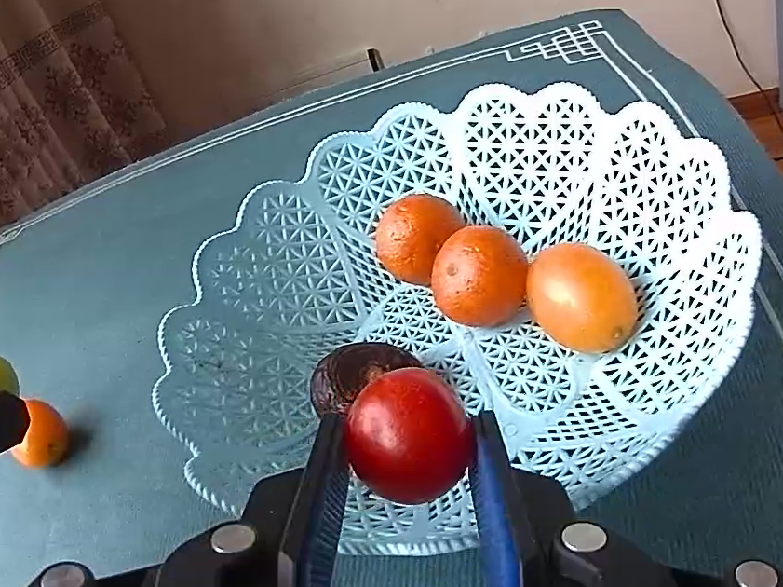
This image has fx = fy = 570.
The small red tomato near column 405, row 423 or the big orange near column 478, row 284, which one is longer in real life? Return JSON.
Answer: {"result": "big orange"}
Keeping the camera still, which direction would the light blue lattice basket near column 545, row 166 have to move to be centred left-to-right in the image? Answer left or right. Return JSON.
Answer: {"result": "left"}
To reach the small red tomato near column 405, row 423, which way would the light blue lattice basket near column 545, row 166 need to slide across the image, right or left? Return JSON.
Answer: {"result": "left"}
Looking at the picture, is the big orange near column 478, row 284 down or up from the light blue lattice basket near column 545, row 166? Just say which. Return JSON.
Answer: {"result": "down"}
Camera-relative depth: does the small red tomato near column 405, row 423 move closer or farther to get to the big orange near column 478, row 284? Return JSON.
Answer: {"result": "farther"}
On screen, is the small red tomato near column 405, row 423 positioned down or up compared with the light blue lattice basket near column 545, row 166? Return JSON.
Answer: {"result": "down"}
